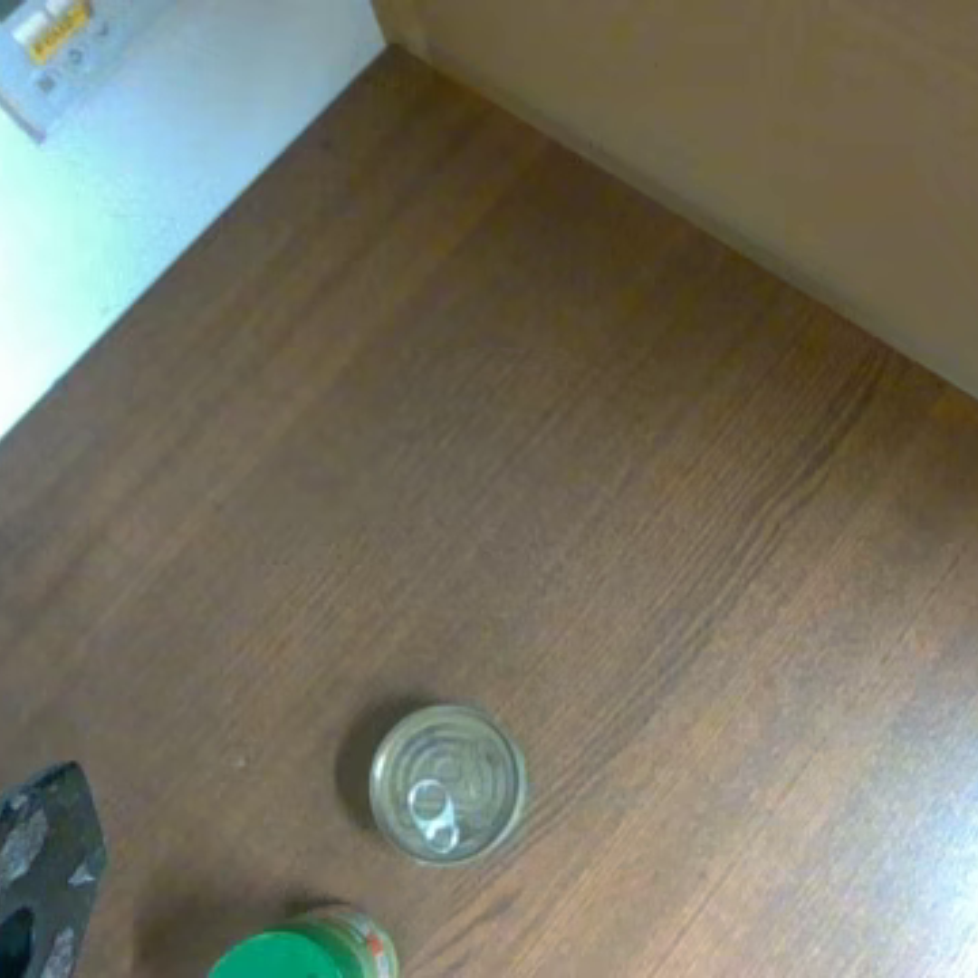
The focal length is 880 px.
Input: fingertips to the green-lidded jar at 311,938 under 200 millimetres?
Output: no
